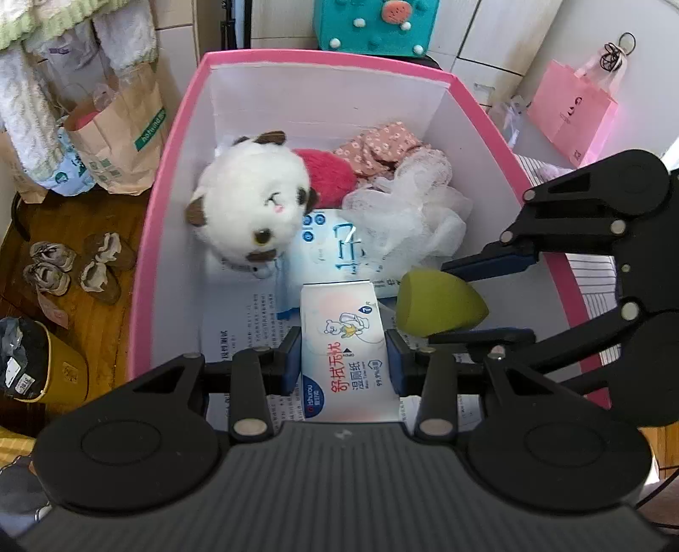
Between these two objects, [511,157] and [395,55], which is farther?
[395,55]

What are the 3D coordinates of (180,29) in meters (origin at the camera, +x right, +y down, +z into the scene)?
(-0.507, -0.733, 0.699)

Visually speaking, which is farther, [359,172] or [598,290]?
[598,290]

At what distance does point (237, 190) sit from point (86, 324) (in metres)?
0.989

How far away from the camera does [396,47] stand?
0.677 m

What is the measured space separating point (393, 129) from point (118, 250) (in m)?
0.954

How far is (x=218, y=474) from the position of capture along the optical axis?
0.042 meters

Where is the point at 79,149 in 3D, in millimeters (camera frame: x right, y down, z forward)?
(-718, -307, 604)

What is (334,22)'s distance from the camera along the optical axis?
1.923ft

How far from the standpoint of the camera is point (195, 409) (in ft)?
0.238

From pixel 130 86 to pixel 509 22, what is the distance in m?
1.211

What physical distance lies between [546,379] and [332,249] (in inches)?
6.60

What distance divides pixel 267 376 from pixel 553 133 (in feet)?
3.649

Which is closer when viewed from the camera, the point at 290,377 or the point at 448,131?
the point at 290,377

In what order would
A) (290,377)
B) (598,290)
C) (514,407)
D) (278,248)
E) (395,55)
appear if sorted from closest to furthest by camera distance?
(514,407)
(290,377)
(278,248)
(598,290)
(395,55)

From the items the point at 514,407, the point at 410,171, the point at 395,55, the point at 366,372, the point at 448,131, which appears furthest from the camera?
the point at 395,55

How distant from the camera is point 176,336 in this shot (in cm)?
12.9

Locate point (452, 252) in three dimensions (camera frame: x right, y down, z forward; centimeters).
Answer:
(7.2, -0.6, 19.8)

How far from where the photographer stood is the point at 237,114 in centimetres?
23.3

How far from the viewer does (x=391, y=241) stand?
200 millimetres

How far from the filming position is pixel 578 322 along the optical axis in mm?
132

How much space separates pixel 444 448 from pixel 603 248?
4.84 inches

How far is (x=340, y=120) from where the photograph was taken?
255 mm
